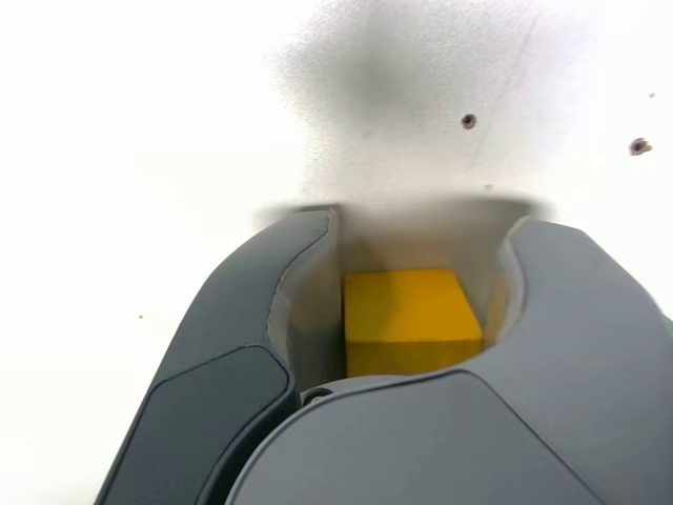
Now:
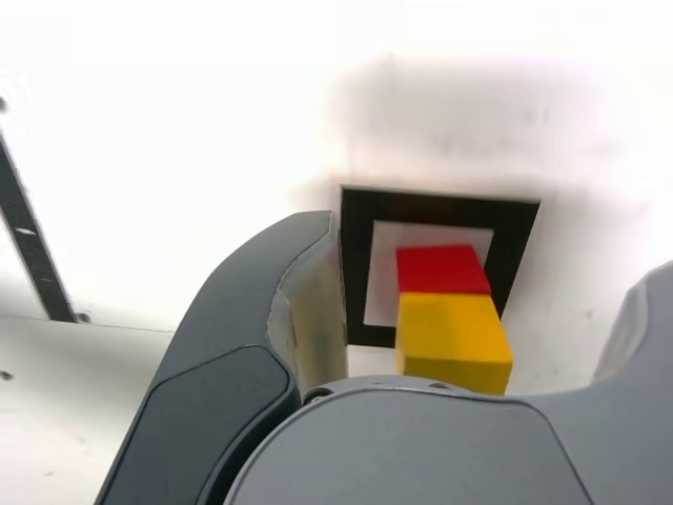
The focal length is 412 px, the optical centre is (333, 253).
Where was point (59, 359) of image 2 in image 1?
out of view
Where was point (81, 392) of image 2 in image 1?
out of view
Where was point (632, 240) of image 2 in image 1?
out of view
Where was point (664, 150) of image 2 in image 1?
out of view
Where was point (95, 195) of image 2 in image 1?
out of view
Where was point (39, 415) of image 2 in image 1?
out of view
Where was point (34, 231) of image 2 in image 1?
out of view
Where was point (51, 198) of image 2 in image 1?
out of view
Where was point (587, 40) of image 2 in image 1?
out of view
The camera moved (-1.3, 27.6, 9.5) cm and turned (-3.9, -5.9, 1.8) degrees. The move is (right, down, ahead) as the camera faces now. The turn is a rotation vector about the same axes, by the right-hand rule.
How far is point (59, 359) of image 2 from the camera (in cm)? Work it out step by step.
Same point in image 1: out of view, so can't triangulate
Estimated depth ≈ 28.5 cm
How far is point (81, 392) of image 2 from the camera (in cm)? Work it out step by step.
Same point in image 1: out of view, so can't triangulate
Estimated depth ≈ 30.3 cm
